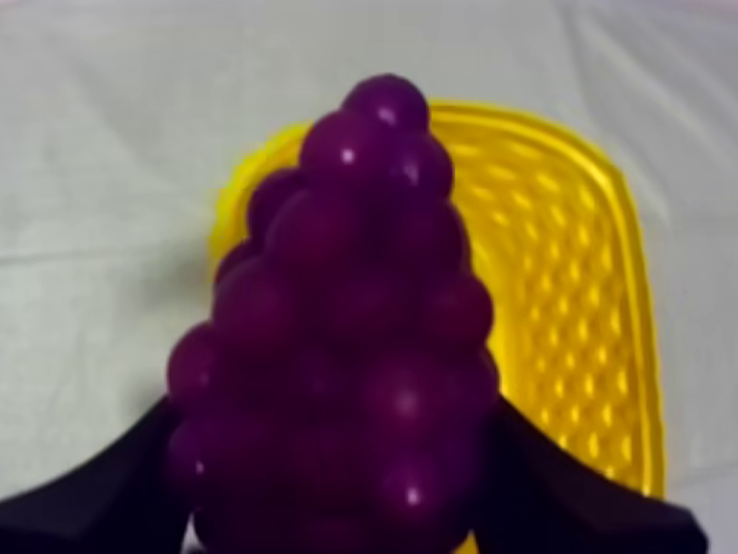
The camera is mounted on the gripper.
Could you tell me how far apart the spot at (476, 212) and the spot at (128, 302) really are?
Looks like 7.7 in.
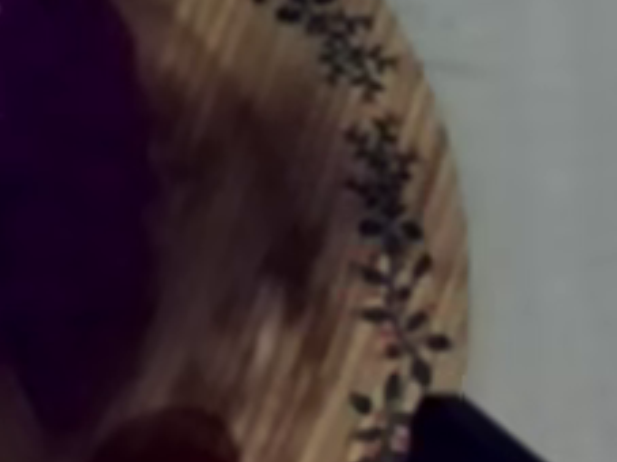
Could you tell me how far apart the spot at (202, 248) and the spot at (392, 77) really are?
Looks like 2.8 in.
